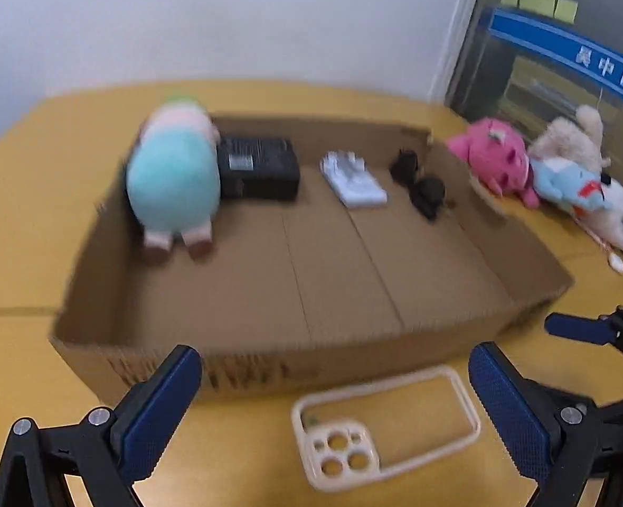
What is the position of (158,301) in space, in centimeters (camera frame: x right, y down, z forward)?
(-14.3, 4.5, 27.6)

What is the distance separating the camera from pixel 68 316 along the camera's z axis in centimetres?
16.1

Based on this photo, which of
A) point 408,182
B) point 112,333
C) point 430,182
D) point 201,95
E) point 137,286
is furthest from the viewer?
point 201,95

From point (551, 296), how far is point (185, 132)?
398 millimetres

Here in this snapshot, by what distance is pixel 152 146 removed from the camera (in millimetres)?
281

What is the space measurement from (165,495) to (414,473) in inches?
7.31

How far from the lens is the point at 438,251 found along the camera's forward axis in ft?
1.30

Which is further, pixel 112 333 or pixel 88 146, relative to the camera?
pixel 88 146

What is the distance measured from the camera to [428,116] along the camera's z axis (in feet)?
2.90

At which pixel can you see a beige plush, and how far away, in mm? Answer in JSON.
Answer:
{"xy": [576, 138], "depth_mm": 509}

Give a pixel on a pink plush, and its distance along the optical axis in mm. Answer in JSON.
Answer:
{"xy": [492, 154], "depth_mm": 537}

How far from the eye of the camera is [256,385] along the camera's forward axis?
20.8 cm

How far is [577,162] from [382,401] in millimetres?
709

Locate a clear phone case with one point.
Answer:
(386, 429)

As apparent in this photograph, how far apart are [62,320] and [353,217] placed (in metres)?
0.35

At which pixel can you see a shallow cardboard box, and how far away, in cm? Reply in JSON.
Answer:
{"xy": [291, 296], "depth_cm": 30.7}

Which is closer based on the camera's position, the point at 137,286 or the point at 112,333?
the point at 112,333

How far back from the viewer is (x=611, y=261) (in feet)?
1.57

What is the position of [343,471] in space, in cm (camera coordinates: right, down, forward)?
(2.0, 15.6, 19.4)

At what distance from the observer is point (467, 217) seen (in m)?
0.44

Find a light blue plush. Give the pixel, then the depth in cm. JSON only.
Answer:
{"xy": [571, 191], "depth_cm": 48.4}

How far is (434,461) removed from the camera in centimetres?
20.7
